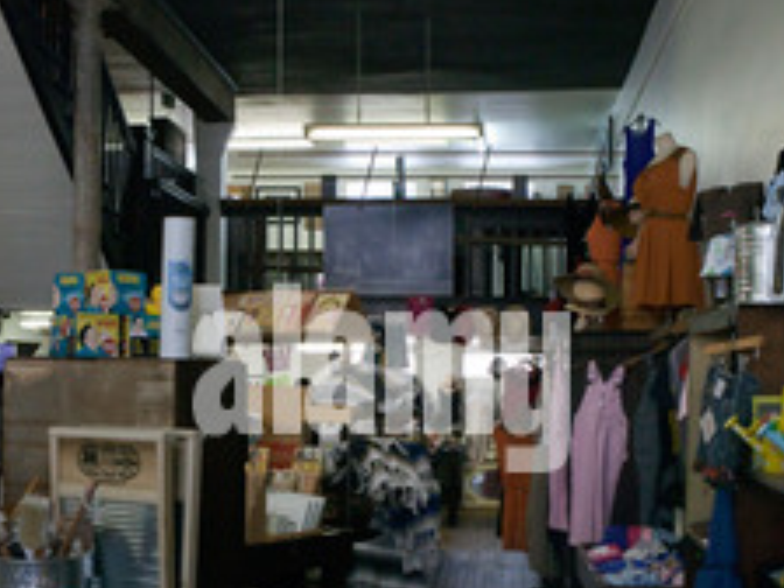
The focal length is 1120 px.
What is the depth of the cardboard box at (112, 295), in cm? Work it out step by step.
Edges: (84, 292), (147, 292)
Actual span ≈ 15.8 cm
Span in pixels = 147 - 84 = 63 px
Depth = focal length · actual span / span in pixels = 1120 · 15.8 / 63 = 280.9 cm
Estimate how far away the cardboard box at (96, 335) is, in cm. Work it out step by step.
Edges: (74, 336), (123, 336)
Actual span ≈ 11.9 cm
Span in pixels = 123 - 74 = 49 px
Depth = focal length · actual span / span in pixels = 1120 · 11.9 / 49 = 272.0 cm
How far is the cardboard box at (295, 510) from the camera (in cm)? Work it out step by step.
Edges: (265, 513), (323, 513)
Actual span ≈ 24.7 cm
Span in pixels = 323 - 265 = 58 px
Depth = focal length · actual span / span in pixels = 1120 · 24.7 / 58 = 477.0 cm
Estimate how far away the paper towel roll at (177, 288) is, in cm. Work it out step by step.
Edges: (180, 215), (174, 360)
Actual span ≈ 33.8 cm
Span in pixels = √((180 - 174)² + (360 - 215)²) = 145 px
Depth = focal length · actual span / span in pixels = 1120 · 33.8 / 145 = 261.1 cm
